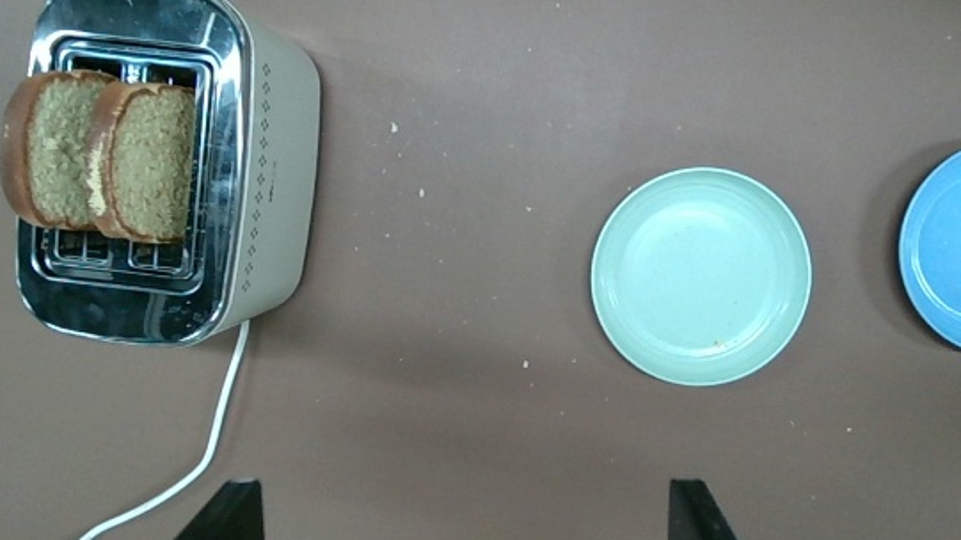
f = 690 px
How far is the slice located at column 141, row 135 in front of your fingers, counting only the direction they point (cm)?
29 centimetres
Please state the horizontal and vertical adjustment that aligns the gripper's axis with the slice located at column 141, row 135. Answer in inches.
Left: 9 inches, up: 4 inches
